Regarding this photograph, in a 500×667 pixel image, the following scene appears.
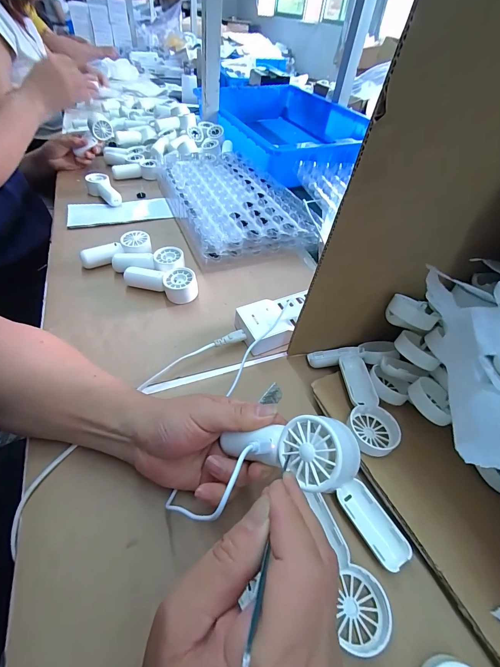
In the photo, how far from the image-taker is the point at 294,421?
0.220m

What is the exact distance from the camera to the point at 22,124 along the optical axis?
1.767 ft

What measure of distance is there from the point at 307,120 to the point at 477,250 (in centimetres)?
112.9

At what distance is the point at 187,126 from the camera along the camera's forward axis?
74.6 cm

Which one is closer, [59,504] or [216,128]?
[59,504]

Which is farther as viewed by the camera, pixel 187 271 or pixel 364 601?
pixel 187 271

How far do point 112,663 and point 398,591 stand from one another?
8.57 inches

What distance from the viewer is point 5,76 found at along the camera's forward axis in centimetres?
83.2

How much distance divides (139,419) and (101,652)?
0.150 m

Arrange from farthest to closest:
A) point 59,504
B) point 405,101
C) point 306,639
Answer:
point 59,504
point 405,101
point 306,639

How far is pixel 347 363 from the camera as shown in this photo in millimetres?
368

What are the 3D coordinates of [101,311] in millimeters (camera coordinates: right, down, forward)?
(-214, -34, 426)

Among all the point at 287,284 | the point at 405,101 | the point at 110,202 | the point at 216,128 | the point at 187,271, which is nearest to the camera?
the point at 405,101

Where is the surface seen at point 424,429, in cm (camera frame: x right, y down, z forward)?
(18.7, 10.2, 34.2)

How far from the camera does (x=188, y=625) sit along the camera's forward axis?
134mm

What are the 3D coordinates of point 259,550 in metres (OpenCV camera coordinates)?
(0.004, 0.100, 0.146)

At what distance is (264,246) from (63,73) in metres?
0.527

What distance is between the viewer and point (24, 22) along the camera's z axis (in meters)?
0.876

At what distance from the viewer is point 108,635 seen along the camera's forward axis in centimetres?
22.0

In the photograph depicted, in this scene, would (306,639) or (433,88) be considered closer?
(306,639)

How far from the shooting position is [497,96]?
0.207 meters

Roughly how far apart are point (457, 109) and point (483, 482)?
32.9 cm

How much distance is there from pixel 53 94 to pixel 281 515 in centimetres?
81.7
